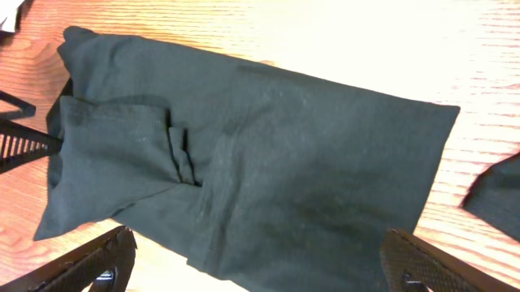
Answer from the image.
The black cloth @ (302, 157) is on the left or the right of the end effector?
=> Right.
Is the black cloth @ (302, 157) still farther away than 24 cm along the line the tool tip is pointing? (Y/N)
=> N.
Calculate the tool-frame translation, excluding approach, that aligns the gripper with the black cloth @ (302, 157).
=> 4.2 cm to the right and 4.4 cm down.
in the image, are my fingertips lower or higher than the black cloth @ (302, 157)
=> Lower.
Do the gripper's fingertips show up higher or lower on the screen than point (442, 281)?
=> Higher.
